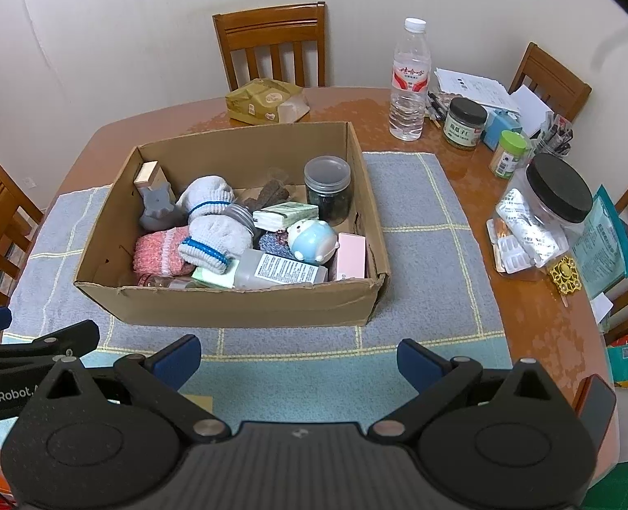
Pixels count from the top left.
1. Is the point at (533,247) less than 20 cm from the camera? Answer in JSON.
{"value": false}
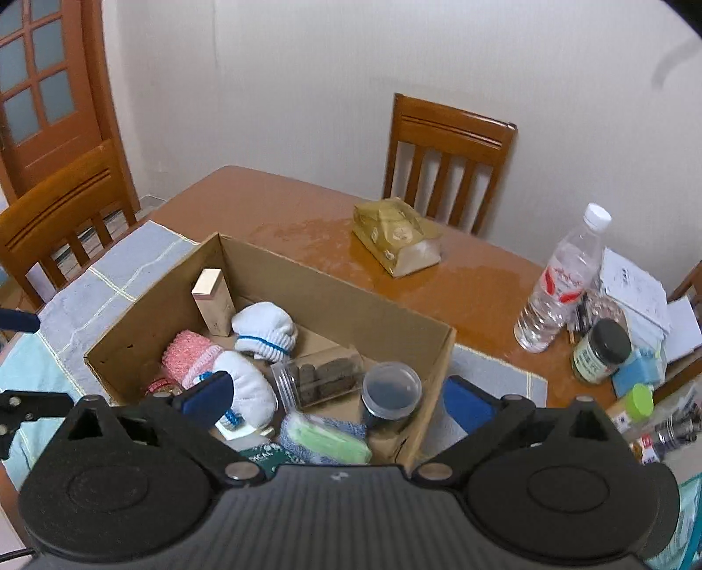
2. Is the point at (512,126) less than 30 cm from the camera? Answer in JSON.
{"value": false}
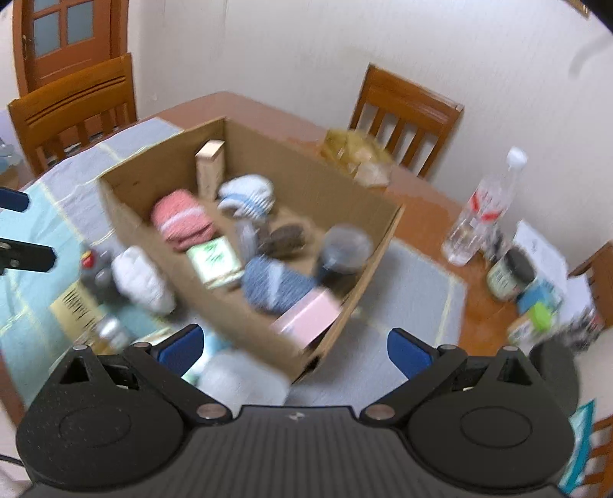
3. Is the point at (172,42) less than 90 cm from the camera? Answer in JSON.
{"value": false}
